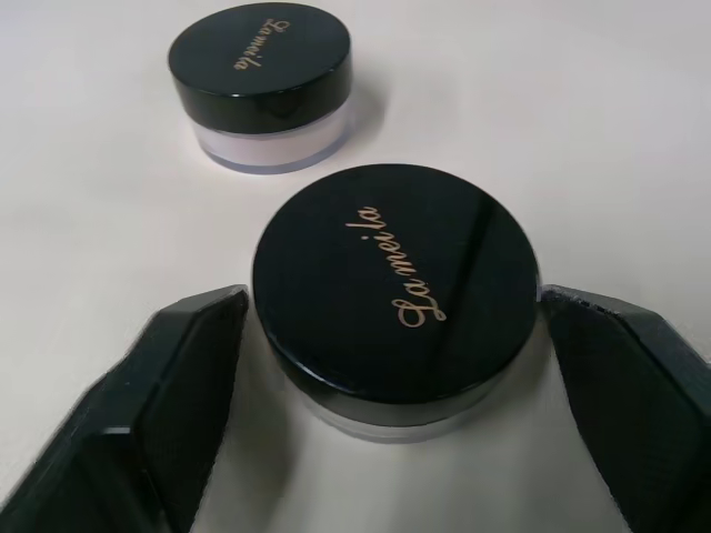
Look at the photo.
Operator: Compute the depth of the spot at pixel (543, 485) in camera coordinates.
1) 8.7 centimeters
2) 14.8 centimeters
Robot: 1)
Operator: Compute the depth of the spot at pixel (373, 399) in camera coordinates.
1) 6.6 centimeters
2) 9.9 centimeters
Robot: 1)
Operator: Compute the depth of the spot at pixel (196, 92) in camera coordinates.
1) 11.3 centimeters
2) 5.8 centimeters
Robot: 1)
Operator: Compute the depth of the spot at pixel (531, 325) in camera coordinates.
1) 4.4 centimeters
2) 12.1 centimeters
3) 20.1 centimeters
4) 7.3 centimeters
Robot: 4)
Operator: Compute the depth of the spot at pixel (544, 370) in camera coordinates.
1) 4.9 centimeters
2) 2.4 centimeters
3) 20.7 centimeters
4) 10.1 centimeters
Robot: 4)
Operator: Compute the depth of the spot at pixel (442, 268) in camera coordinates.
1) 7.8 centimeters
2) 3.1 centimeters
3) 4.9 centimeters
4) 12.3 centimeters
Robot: 1)
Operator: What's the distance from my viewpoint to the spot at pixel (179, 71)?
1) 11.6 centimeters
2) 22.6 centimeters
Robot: 1)
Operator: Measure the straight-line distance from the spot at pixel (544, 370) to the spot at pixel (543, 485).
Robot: 2.5 centimeters
